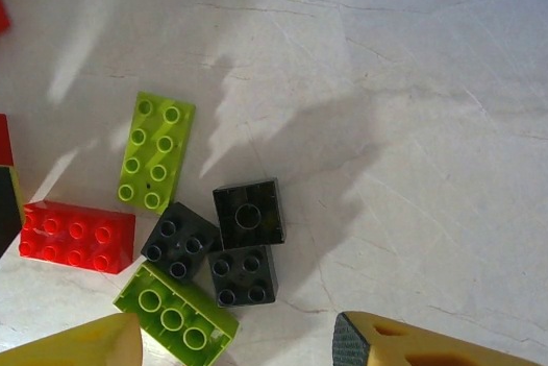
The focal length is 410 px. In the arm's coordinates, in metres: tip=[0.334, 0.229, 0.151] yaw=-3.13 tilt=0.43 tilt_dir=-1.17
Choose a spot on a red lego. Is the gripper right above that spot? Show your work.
Red lego: at (82, 237)
Going straight down, the gripper lands at: (275, 236)
Error right in the picture: about -0.106 m
Error up in the picture: about -0.004 m
Picture right, in the arm's axes = (cos(yaw), sin(yaw)) = (cos(-3.13), sin(-3.13)) = (-1.000, -0.012)
Picture up, in the arm's axes = (-sin(yaw), cos(yaw)) = (0.012, -1.000)
Move = error right * picture right + error up * picture up = -0.106 * (-1.000, -0.012) + (-0.004) * (0.012, -1.000) = (0.106, 0.005) m
Target = tip + move = (0.334, 0.229) + (0.106, 0.005) = (0.440, 0.234) m
Length of the move = sqrt(0.106^2 + 0.005^2) = 0.106 m
Lined up (within 0.02 m)? 0.106 >= 0.02, so no
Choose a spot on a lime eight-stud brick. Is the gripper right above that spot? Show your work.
Lime eight-stud brick: at (160, 119)
Going straight down, the gripper lands at: (275, 236)
Error right in the picture: about -0.063 m
Error up in the picture: about 0.061 m
Picture right, in the arm's axes = (cos(yaw), sin(yaw)) = (cos(-3.13), sin(-3.13)) = (-1.000, -0.012)
Picture up, in the arm's axes = (-sin(yaw), cos(yaw)) = (0.012, -1.000)
Move = error right * picture right + error up * picture up = -0.063 * (-1.000, -0.012) + 0.061 * (0.012, -1.000) = (0.064, -0.060) m
Target = tip + move = (0.334, 0.229) + (0.064, -0.060) = (0.398, 0.169) m
Length of the move = sqrt(0.064^2 + (-0.060)^2) = 0.088 m
Lined up (within 0.02 m)? 0.088 >= 0.02, so no
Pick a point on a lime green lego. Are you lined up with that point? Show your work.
Lime green lego: at (175, 312)
Going straight down, the gripper lands at: (275, 236)
Error right in the picture: about -0.057 m
Error up in the picture: about -0.047 m
Picture right, in the arm's axes = (cos(yaw), sin(yaw)) = (cos(-3.13), sin(-3.13)) = (-1.000, -0.012)
Picture up, in the arm's axes = (-sin(yaw), cos(yaw)) = (0.012, -1.000)
Move = error right * picture right + error up * picture up = -0.057 * (-1.000, -0.012) + (-0.047) * (0.012, -1.000) = (0.056, 0.048) m
Target = tip + move = (0.334, 0.229) + (0.056, 0.048) = (0.390, 0.277) m
Length of the move = sqrt(0.056^2 + 0.048^2) = 0.074 m
Lined up (within 0.02 m)? 0.074 >= 0.02, so no
